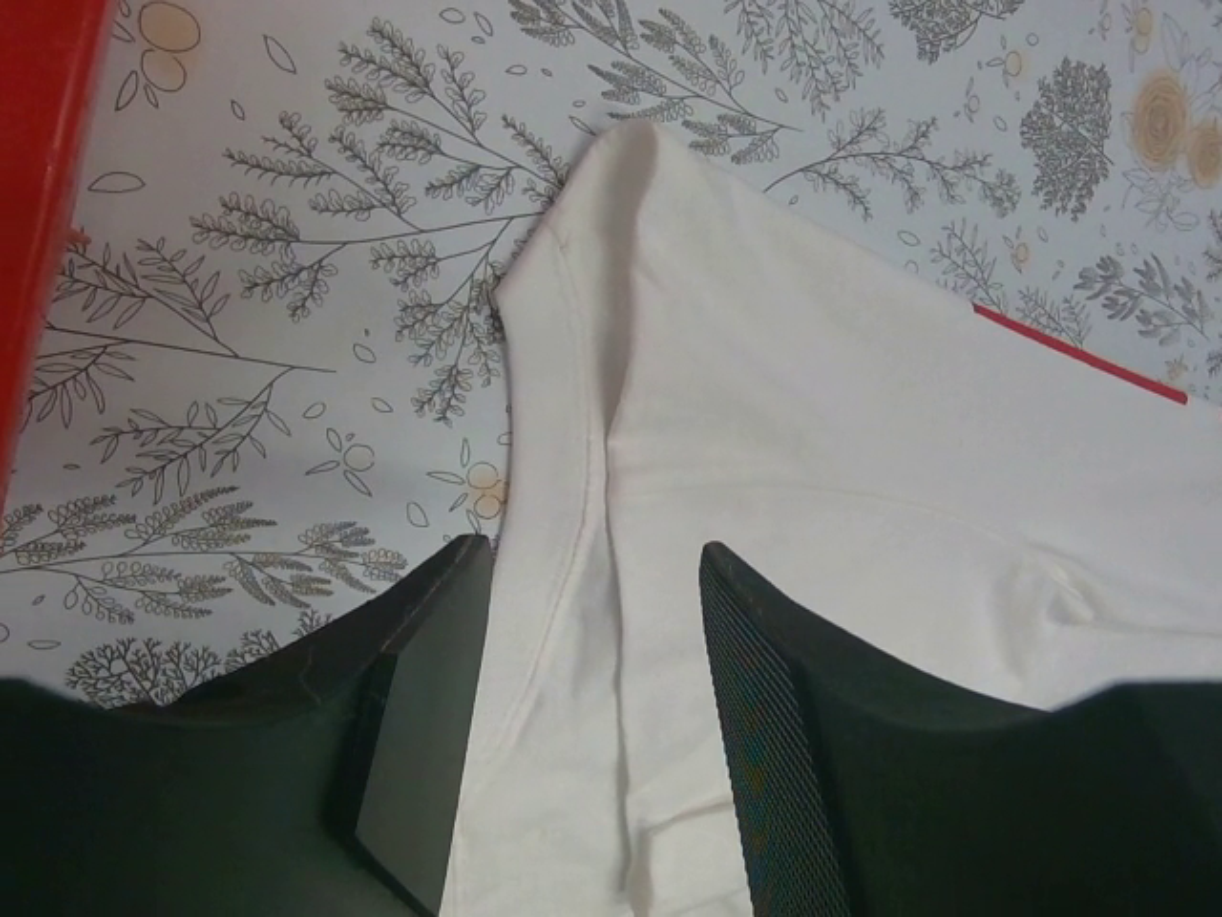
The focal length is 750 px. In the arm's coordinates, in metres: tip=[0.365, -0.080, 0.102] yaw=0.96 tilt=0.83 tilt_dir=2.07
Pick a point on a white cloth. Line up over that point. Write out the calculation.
White cloth: at (986, 505)
Going straight down, the gripper lands at: (466, 484)
Gap right in the picture ≈ 0.228 m
Gap up in the picture ≈ -0.025 m
Picture right, in the arm's axes = (cos(yaw), sin(yaw)) = (cos(0.96), sin(0.96)) = (0.574, 0.819)
Picture up, in the arm's axes = (-sin(yaw), cos(yaw)) = (-0.819, 0.574)
Move = gap right × picture right + gap up × picture up = 0.228 × (0.574, 0.819) + (-0.025) × (-0.819, 0.574) = (0.151, 0.172) m
Goal = tip + move = (0.365, -0.080) + (0.151, 0.172) = (0.516, 0.092) m
Length of the move = √(0.151² + 0.172²) = 0.229 m
Already lined up (within 0.02 m)? 0.229 ≥ 0.02, so no
